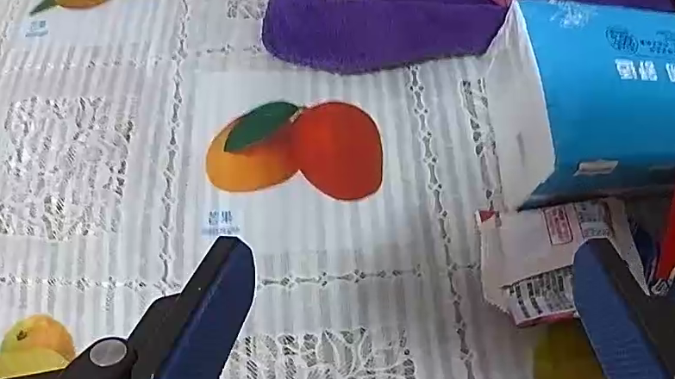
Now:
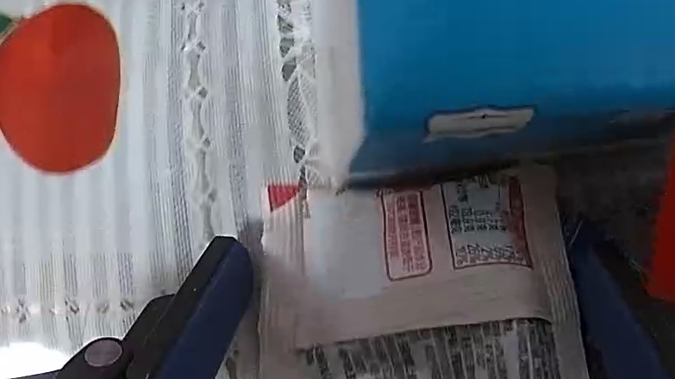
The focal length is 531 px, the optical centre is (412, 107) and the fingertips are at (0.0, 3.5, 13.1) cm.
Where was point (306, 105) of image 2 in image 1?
[490, 168]
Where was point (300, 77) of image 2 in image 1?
[486, 153]
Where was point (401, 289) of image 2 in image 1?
[557, 250]
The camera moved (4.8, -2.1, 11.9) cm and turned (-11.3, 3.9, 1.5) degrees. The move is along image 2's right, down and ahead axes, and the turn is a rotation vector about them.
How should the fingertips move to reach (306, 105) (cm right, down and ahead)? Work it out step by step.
Same point in image 1: (490, 168)
Lens distortion: small
Corrected for the turn = (490, 168) rotated by (11.3, -3.9, -1.5) degrees = (453, 61)
Parallax in x = 453 − 306 = 147 px
Pixels from centre = 453 − 412 = 41 px
Depth = (focal length × move right − pixels from centre × move ahead) ÷ parallax = (531 × 4.8 − 41 × 11.9) ÷ 147 = (2548.8 − 487.9) ÷ 147 = 2060.9 ÷ 147 = 14.0 cm
Right of the camera = (x − centre x) × depth ÷ focal length = (306 − 412) × 14.0 ÷ 531 = -2.8 cm
Down from the camera = (y − centre y) × depth ÷ focal length = (105 − 107) × 14.0 ÷ 531 = -0.1 cm
Offset = (right, down, depth) − fingertips = (-2.8, -0.1, 14.0) − (0.0, 3.5, 13.1) = (-2.8, -3.6, 0.9) cm
Would the fingertips close on that exact spot? no
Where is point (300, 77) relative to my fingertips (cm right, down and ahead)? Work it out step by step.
Same point in image 1: (486, 153)
Lens distortion: small
Corrected for the turn = (486, 153) rotated by (11.3, -3.9, -1.5) degrees = (449, 46)
Parallax in x = 449 − 300 = 149 px
Pixels from centre = 449 − 412 = 37 px
Depth = (focal length × move right − pixels from centre × move ahead) ÷ parallax = (531 × 4.8 − 37 × 11.9) ÷ 149 = (2548.8 − 440.3) ÷ 149 = 2108.5 ÷ 149 = 14.2 cm
Right of the camera = (x − centre x) × depth ÷ focal length = (300 − 412) × 14.2 ÷ 531 = -3.0 cm
Down from the camera = (y − centre y) × depth ÷ focal length = (77 − 107) × 14.2 ÷ 531 = -0.8 cm
Offset = (right, down, depth) − fingertips = (-3.0, -0.8, 14.2) − (0.0, 3.5, 13.1) = (-3.0, -4.3, 1.1) cm
Would the fingertips close on that exact spot? no
